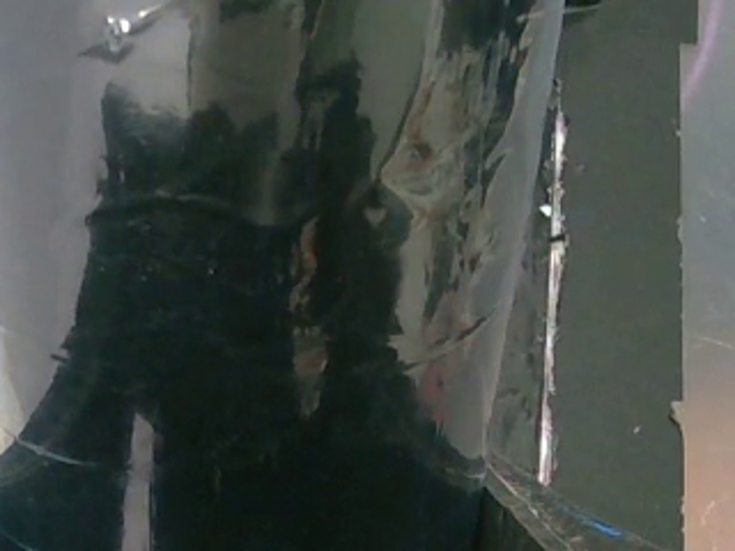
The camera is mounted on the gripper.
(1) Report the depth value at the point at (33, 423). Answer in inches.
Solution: Approximately 3.5 inches.
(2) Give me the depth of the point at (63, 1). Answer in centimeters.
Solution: Approximately 7.1 centimeters.
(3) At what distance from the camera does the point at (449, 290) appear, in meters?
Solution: Approximately 0.089 meters.
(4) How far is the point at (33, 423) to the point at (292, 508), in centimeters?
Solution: Approximately 2.8 centimeters.
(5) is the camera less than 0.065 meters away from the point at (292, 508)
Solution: No.
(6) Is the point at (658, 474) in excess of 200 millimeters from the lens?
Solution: Yes.
